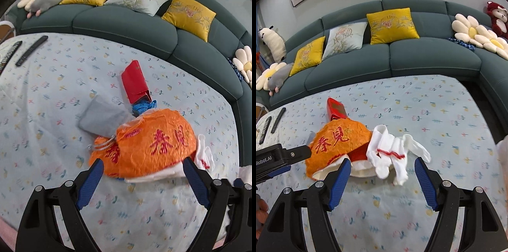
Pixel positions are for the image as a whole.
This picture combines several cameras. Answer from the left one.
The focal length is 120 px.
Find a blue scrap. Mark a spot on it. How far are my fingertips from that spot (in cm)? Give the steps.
Where the fingertips would meet: pixel (142, 157), depth ≈ 13.1 cm
Blue scrap: pixel (145, 105), depth ≈ 23.4 cm
Forward = object depth - fingertip depth = 23.4 - 13.1 = 10.3 cm
Right of the fingertips ≈ 0.6 cm
Down from the fingertips ≈ -7.4 cm
Straight-line distance = √(forward² + right² + down²) = √(10.3² + 0.6² + (-7.4)²) = 12.7 cm
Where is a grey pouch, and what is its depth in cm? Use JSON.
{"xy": [103, 116], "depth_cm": 20.4}
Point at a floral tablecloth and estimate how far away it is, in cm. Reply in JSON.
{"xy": [45, 101], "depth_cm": 18.1}
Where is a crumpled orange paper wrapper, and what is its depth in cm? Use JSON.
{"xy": [154, 143], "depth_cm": 14.5}
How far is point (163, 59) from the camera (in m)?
0.671
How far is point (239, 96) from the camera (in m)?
0.735
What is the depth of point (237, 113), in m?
0.729
